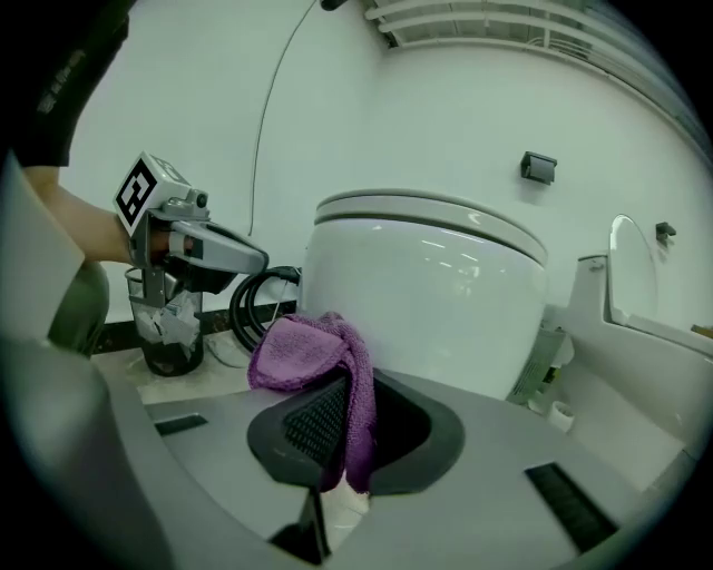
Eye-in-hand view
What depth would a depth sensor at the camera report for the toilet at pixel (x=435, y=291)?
11.3 cm
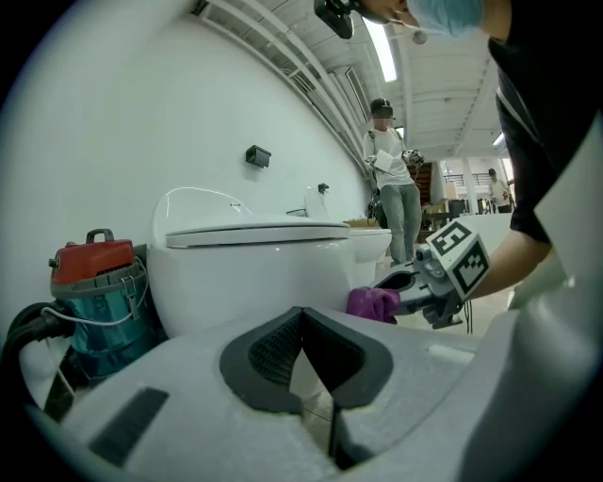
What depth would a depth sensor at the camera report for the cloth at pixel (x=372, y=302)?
16.7 cm
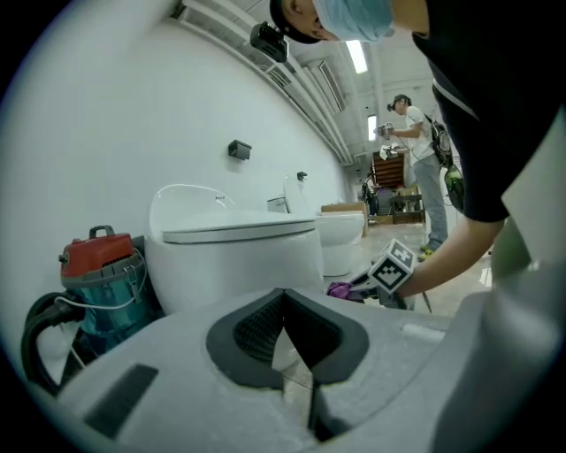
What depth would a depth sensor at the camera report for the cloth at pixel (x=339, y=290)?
31.1 cm
